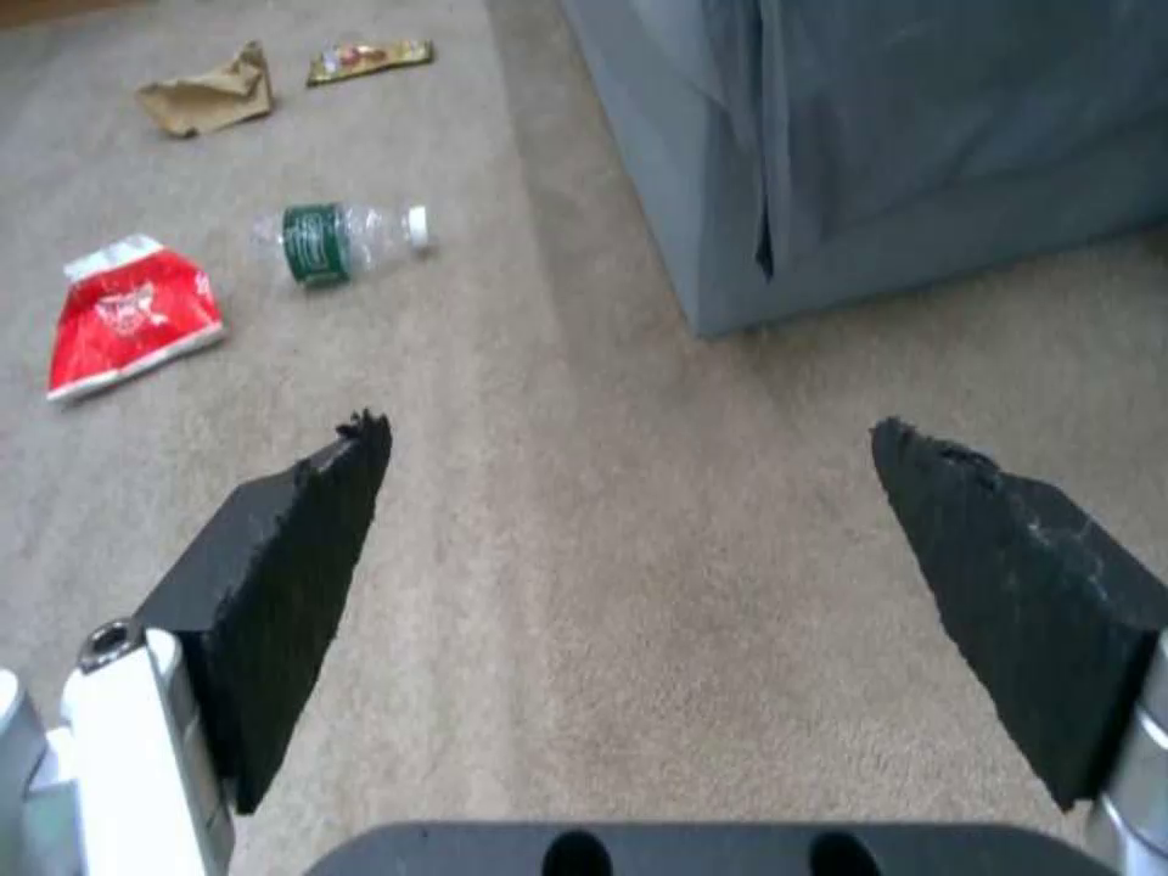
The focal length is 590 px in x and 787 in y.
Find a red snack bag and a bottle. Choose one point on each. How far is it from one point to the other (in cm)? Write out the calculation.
Red snack bag: pixel (140, 308), depth ≈ 60.3 cm
Bottle: pixel (330, 245), depth ≈ 62.6 cm
Gap in the image plane ≈ 19.3 cm
Depth gap = 62.6 - 60.3 = 2.3 cm
Straight-line distance = √(gap in the image plane² + depth gap²) = √(19.3² + 2.3²) = 19.4 cm
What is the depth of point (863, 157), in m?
0.391
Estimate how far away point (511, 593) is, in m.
0.436
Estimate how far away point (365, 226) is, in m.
0.639
